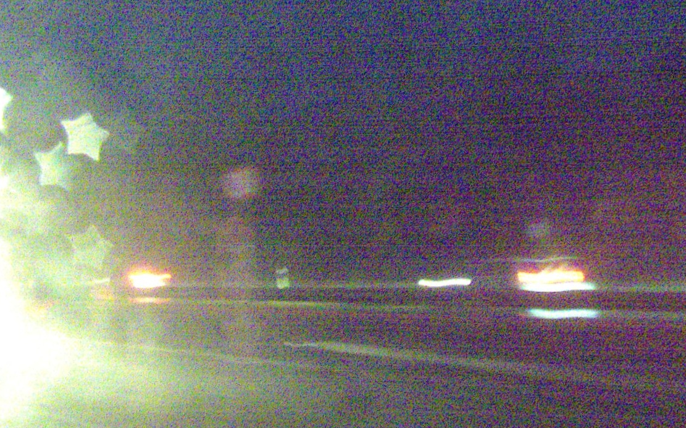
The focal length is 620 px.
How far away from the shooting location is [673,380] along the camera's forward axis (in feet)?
24.5

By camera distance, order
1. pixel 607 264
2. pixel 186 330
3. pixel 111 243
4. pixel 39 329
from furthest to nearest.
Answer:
pixel 111 243 > pixel 607 264 > pixel 39 329 > pixel 186 330

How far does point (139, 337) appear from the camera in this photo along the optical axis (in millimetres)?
12878

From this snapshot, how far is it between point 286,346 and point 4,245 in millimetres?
55199

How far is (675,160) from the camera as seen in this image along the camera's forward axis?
26778mm

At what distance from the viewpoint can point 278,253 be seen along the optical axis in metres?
31.3

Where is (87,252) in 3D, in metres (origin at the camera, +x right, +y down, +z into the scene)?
(-20.29, 2.92, 46.85)

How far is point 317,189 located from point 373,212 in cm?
419

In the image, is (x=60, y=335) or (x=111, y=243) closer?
(x=60, y=335)

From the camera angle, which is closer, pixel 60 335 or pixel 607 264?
pixel 60 335

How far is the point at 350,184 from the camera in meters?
33.6

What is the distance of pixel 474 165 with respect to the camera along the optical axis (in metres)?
31.2

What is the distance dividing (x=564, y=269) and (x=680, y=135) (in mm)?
16331

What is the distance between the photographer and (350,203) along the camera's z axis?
109 ft

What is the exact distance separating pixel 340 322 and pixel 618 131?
84.0 feet

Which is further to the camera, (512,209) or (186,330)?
(512,209)

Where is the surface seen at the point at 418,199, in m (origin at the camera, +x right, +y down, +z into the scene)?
(3.71, -0.66, 32.10)

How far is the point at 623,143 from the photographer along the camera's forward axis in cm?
3134

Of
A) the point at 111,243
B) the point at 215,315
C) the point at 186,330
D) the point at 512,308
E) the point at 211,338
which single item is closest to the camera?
the point at 512,308

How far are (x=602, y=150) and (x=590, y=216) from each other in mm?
8986

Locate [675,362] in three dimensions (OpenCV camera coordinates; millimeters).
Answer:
(3915, 1747, 7762)

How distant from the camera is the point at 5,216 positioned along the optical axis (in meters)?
56.1

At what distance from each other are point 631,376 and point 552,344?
111cm
